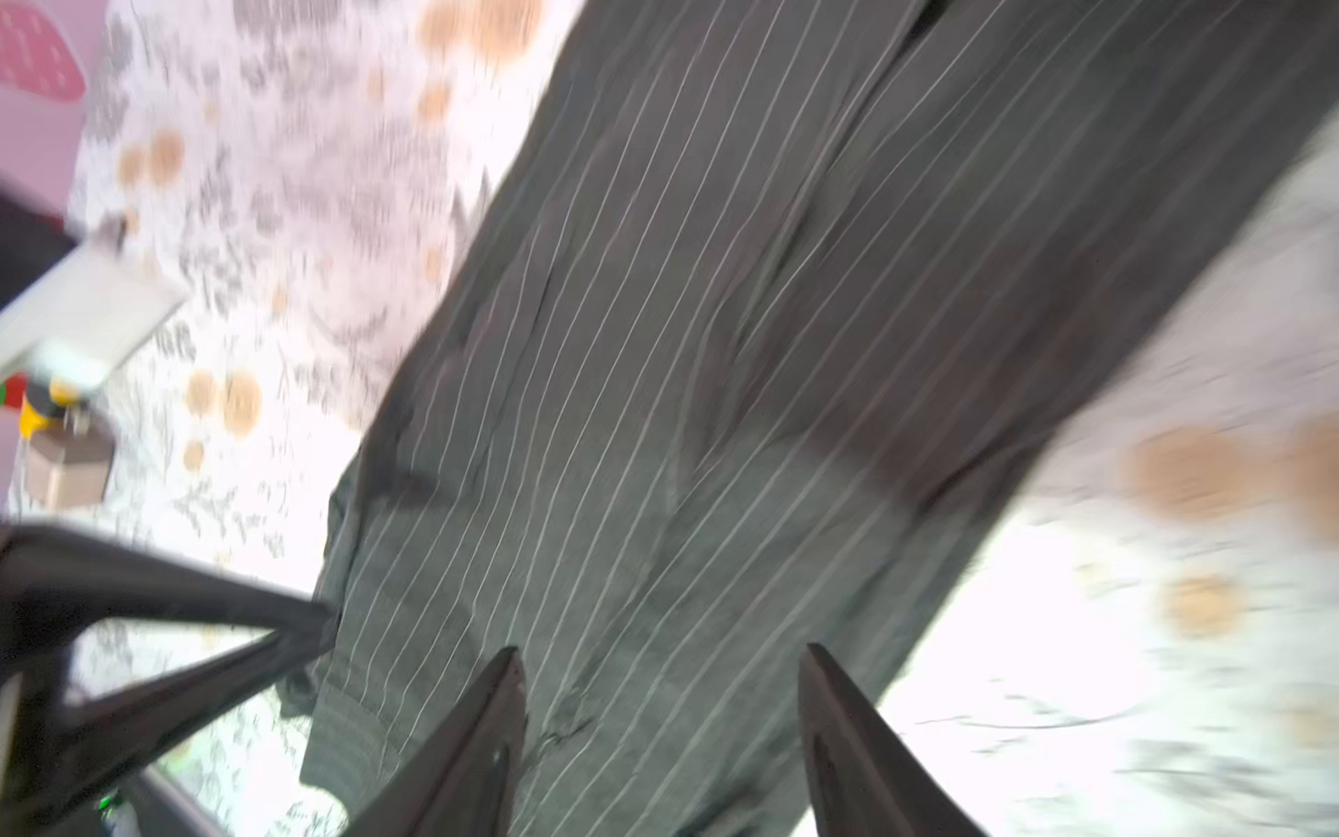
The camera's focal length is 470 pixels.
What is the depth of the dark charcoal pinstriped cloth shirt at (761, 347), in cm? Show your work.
Physical size ~ 24.9 cm
Edges: (515, 163), (992, 521)
Apparent size = sqrt((992 - 515)**2 + (521 - 163)**2) = 596 px
Depth = focal length * physical size / apparent size = 470 * 24.9 / 596 = 19.6 cm
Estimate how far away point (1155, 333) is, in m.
0.153
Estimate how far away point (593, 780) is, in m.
0.205
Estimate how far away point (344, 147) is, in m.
0.270
